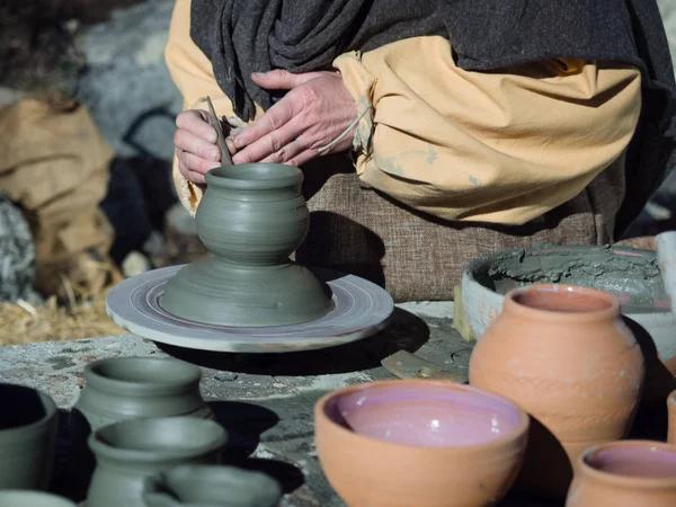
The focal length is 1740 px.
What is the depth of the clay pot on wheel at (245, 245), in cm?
162.4
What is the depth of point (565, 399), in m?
1.328
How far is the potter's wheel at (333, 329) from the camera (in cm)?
160.8
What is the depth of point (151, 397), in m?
1.356
